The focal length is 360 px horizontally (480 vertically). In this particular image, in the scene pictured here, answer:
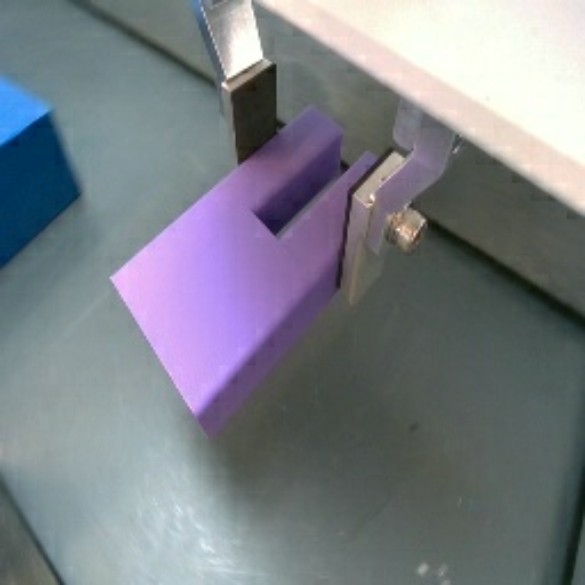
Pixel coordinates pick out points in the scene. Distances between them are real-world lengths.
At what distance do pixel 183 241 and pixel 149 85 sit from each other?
253 mm

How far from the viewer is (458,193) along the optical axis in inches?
9.37

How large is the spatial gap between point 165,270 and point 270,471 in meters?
0.091

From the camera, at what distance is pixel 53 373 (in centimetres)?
19.0

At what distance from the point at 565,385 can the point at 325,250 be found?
0.168 metres

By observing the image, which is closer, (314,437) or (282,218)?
(282,218)

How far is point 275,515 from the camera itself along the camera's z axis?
162mm

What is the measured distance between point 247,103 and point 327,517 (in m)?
0.139

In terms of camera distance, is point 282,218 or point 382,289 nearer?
point 282,218

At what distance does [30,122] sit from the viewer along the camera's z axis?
211 mm

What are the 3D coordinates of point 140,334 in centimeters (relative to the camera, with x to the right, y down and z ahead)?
(-8.3, 1.8, 20.3)

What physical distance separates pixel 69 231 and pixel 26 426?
0.339 ft

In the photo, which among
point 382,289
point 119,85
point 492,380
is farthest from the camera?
point 119,85

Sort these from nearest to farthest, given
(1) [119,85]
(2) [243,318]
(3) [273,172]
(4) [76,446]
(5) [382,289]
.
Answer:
(2) [243,318] < (3) [273,172] < (4) [76,446] < (5) [382,289] < (1) [119,85]

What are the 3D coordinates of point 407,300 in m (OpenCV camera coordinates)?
(0.076, 0.004, 0.223)

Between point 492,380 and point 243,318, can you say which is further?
point 492,380

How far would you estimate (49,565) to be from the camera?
14.5 cm

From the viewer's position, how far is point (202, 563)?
0.498 ft

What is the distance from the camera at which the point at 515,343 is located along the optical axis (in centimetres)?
21.0

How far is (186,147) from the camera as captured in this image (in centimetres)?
28.7

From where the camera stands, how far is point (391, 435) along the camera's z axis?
0.595 feet

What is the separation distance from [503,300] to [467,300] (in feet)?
0.079

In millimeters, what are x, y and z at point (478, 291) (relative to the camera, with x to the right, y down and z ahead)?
(124, -1, 228)
